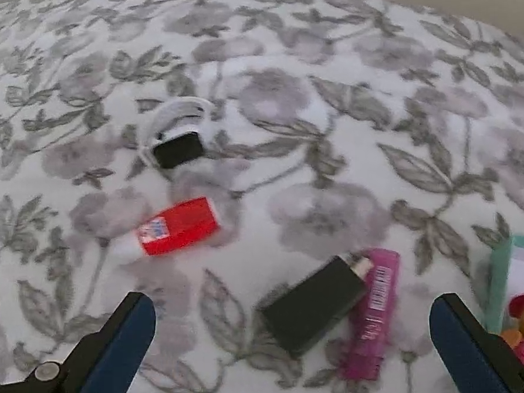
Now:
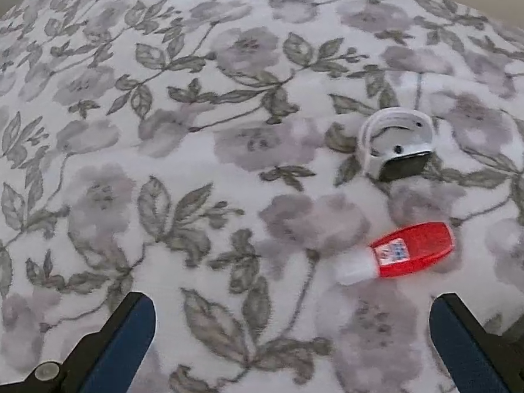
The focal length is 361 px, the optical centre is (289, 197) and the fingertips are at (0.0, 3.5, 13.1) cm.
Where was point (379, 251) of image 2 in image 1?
[141, 231]
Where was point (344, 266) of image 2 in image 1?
[120, 248]
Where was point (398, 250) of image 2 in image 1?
[159, 228]
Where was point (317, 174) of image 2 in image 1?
[115, 172]
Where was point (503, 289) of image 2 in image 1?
[288, 257]
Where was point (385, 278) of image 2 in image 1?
[156, 255]
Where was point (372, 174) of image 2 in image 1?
[154, 163]
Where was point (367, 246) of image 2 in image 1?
[136, 228]
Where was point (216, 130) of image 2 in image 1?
[47, 149]
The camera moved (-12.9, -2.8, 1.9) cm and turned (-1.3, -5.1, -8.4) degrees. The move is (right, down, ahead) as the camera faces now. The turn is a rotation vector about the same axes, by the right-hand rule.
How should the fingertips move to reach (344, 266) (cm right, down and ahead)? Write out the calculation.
Match in image 1: (120, 248)
Lens distortion: too large to triangulate
Estimated depth ≈ 20.6 cm
Right of the camera = (x - centre x) × depth / focal length = (344 - 289) × 20.6 / 361 = 3.1 cm
Down from the camera = (y - centre y) × depth / focal length = (266 - 197) × 20.6 / 361 = 3.9 cm
Offset = (right, down, depth) - fingertips = (3.1, 3.9, 20.6) - (0.0, 3.5, 13.1) = (3.1, 0.4, 7.5) cm
Would the fingertips close on that exact spot? no
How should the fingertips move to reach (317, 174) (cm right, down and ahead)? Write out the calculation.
Match in image 1: (115, 172)
Lens distortion: too large to triangulate
Estimated depth ≈ 25.2 cm
Right of the camera = (x - centre x) × depth / focal length = (317 - 289) × 25.2 / 361 = 2.0 cm
Down from the camera = (y - centre y) × depth / focal length = (174 - 197) × 25.2 / 361 = -1.6 cm
Offset = (right, down, depth) - fingertips = (2.0, -1.6, 25.2) - (0.0, 3.5, 13.1) = (2.0, -5.1, 12.1) cm
Would the fingertips close on that exact spot? no
